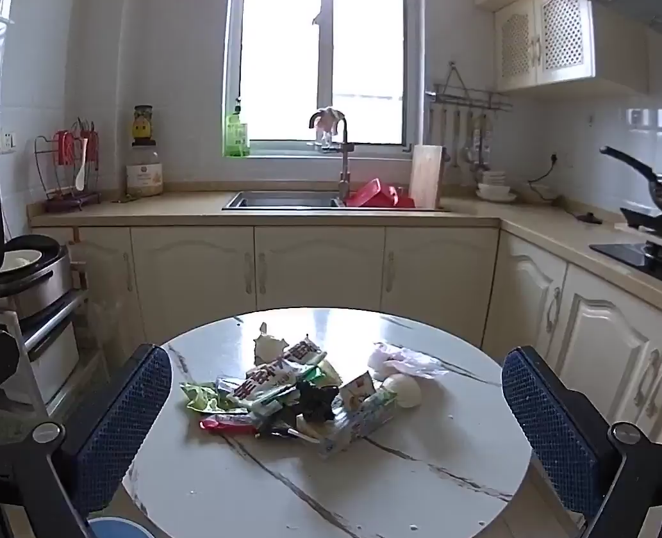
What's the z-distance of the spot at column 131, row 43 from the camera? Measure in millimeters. 1531 mm.
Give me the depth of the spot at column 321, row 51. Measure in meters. 1.858 m.
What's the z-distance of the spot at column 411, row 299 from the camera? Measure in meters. 1.465 m.
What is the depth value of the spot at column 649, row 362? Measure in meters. 0.679 m.
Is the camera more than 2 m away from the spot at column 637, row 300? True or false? False.
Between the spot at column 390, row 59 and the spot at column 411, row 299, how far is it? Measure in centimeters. 134.3 cm.
